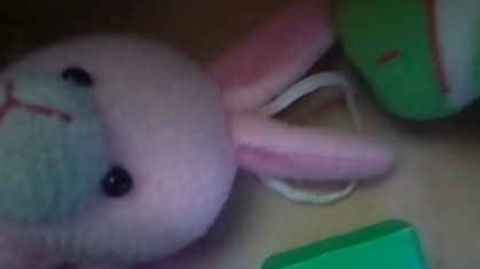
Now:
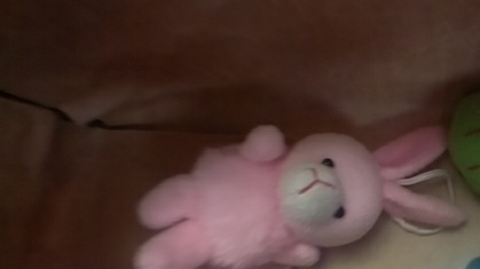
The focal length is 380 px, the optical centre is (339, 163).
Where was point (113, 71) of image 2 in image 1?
out of view
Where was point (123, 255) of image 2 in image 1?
out of view
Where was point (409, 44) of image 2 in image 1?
out of view
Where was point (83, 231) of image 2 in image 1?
out of view
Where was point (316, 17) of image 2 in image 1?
out of view
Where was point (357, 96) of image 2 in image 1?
out of view
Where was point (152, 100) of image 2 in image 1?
out of view
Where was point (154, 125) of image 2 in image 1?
out of view
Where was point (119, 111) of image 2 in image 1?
out of view
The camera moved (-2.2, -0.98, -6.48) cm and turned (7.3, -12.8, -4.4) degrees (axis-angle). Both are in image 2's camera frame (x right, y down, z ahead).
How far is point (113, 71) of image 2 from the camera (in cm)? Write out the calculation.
Same point in image 1: out of view, so can't triangulate
Depth by eye ≈ 12.8 cm
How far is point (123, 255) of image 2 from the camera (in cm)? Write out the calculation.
Same point in image 1: out of view, so can't triangulate
Depth by eye ≈ 15.4 cm
